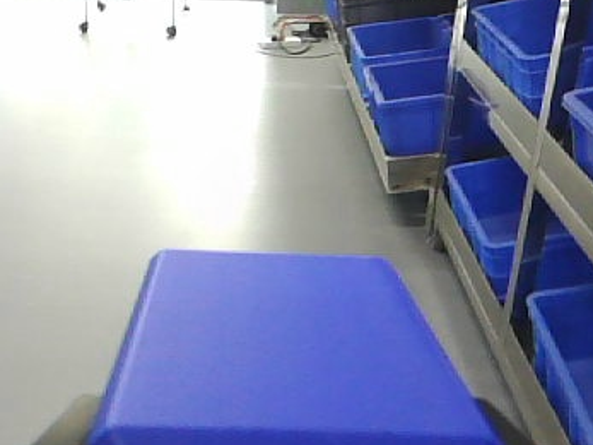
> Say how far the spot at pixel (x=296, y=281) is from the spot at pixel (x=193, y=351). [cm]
3.4
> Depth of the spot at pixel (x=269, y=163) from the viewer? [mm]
2787
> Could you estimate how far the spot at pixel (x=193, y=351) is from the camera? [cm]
10.5
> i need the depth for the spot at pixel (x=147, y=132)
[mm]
3037
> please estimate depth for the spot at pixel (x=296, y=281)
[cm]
13.5
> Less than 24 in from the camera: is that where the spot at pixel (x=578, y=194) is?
Nope.
